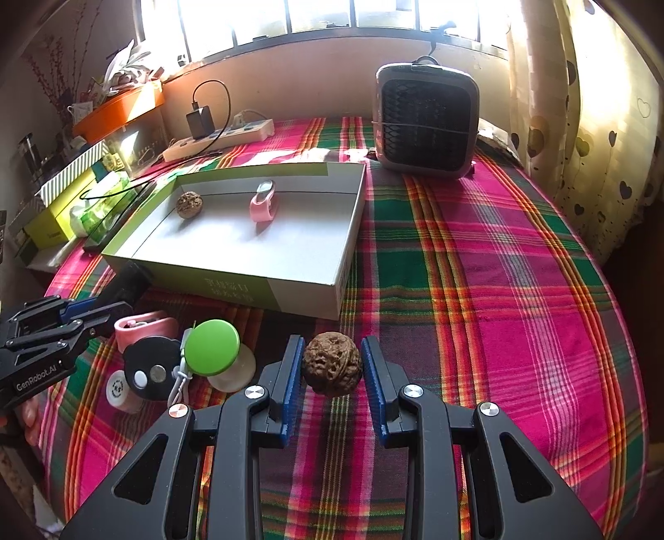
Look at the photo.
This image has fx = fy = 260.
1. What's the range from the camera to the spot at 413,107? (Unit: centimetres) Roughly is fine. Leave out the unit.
21
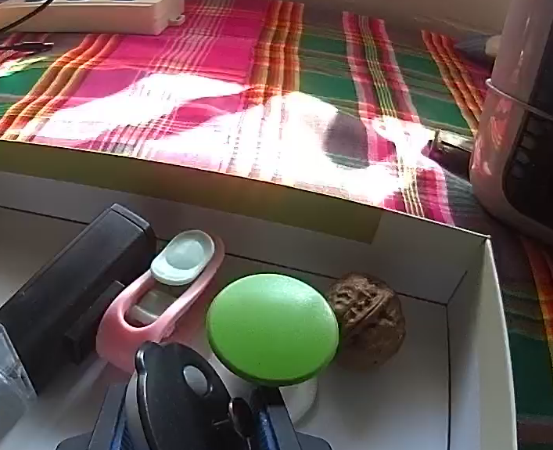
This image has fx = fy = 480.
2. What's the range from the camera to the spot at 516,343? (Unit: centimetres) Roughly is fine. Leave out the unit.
17
